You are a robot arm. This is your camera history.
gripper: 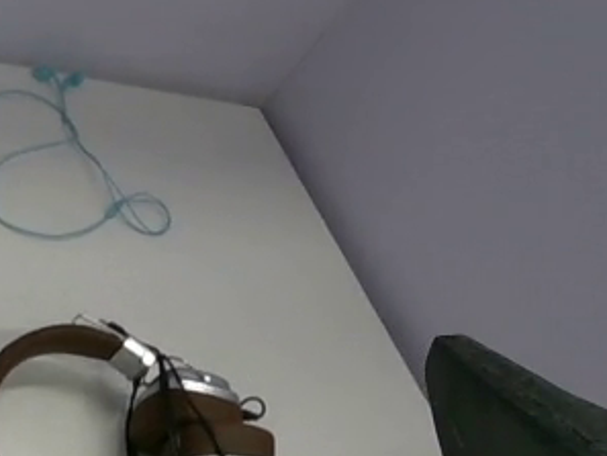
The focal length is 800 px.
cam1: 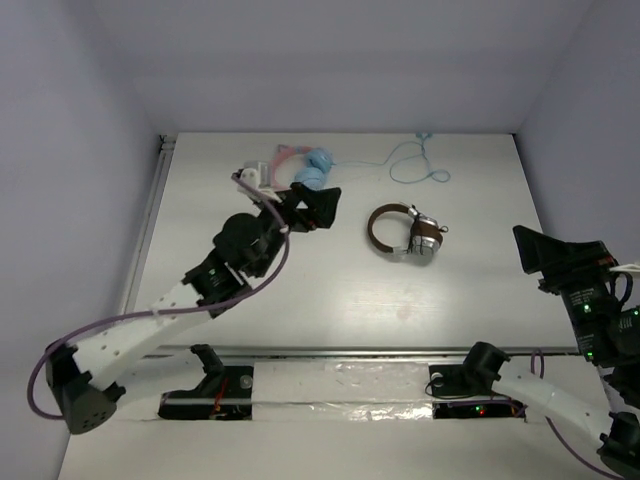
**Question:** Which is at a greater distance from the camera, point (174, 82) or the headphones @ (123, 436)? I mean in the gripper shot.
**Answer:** point (174, 82)

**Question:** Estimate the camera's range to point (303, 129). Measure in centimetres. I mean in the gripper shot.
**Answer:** 96.0 centimeters

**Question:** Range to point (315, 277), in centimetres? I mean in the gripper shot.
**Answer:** 83.6 centimeters

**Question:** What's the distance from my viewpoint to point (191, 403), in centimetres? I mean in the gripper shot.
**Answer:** 51.9 centimeters

